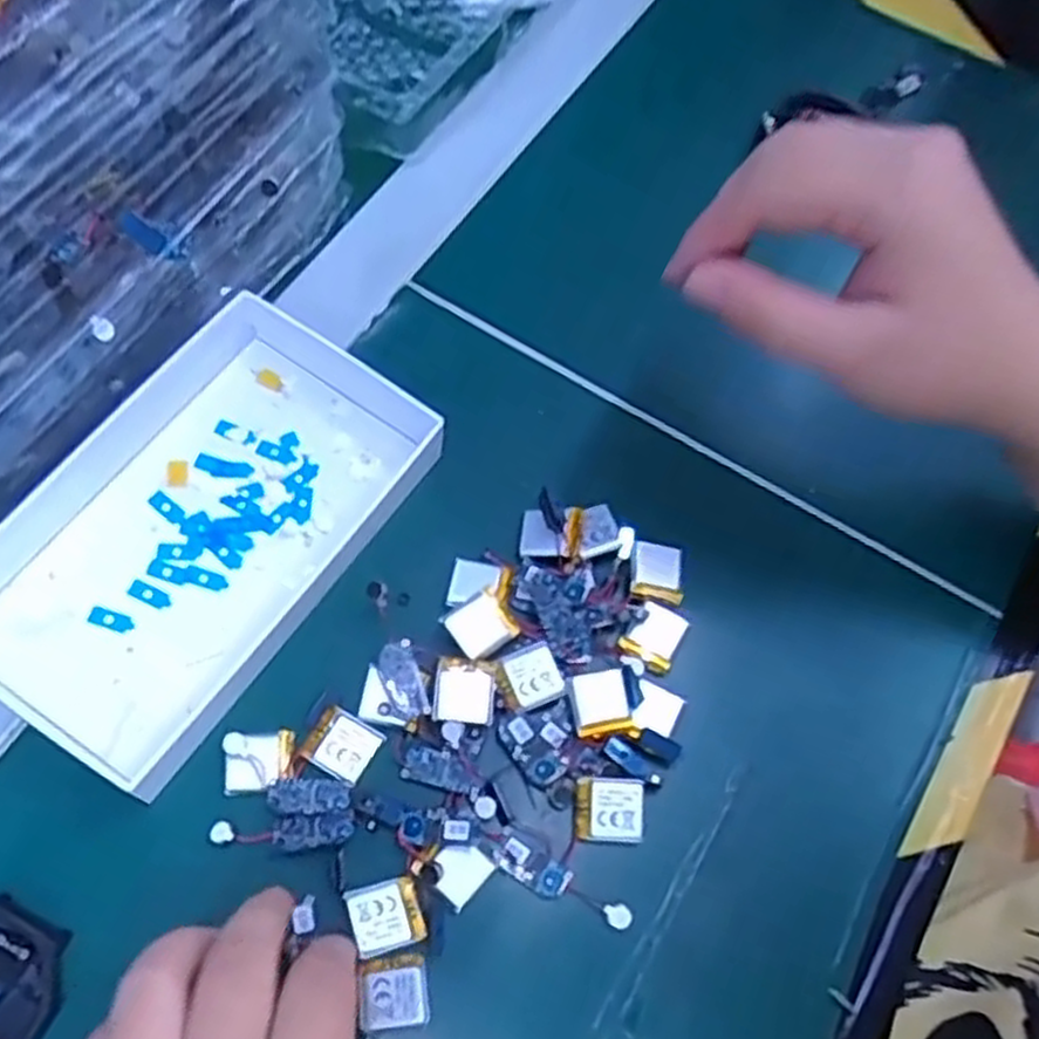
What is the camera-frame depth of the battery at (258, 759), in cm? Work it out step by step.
Edge pixels: (221, 750), (294, 750)
Physical size across the line of sight ≈ 2.5 cm
Size in pixels = 294 − 221 = 73 px
Focal length ≈ 910 px
Distance = focal length × physical size ÷ size in pixels = 910 × 2.5 ÷ 73 = 31.2 cm
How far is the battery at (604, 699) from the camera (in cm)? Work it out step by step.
Edge pixels: (603, 669), (603, 738)
Physical size across the line of sight ≈ 2.5 cm
Size in pixels = 738 − 669 = 69 px
Distance = focal length × physical size ÷ size in pixels = 910 × 2.5 ÷ 69 = 33.0 cm
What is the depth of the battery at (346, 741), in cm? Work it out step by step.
Edge pixels: (310, 731), (368, 766)
Physical size across the line of sight ≈ 2.4 cm
Size in pixels = √((368 − 310)² + (766 − 731)²) = 68 px
Distance = focal length × physical size ÷ size in pixels = 910 × 2.4 ÷ 68 = 32.1 cm
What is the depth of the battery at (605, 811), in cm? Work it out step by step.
Edge pixels: (574, 811), (644, 811)
Physical size across the line of sight ≈ 2.4 cm
Size in pixels = 644 − 574 = 70 px
Distance = focal length × physical size ÷ size in pixels = 910 × 2.4 ÷ 70 = 31.2 cm
